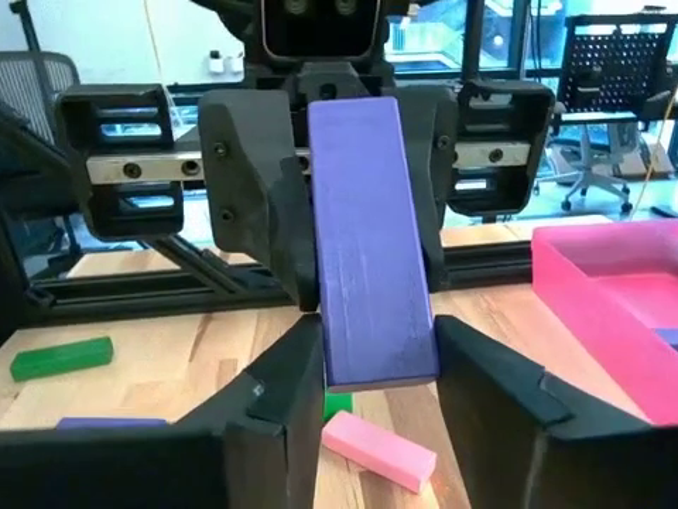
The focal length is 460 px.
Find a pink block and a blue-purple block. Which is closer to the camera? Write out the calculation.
Pink block: at (375, 447), depth ≈ 29.8 cm
Blue-purple block: at (375, 299), depth ≈ 10.4 cm
Depths: 10.4 < 29.8
Closer to the camera: blue-purple block
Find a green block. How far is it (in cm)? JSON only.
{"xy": [51, 361], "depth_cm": 39.1}
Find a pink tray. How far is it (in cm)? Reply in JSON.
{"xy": [632, 277], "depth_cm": 52.2}
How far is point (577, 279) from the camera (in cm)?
40.7
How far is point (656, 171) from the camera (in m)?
3.436
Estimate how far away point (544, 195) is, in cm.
319.9
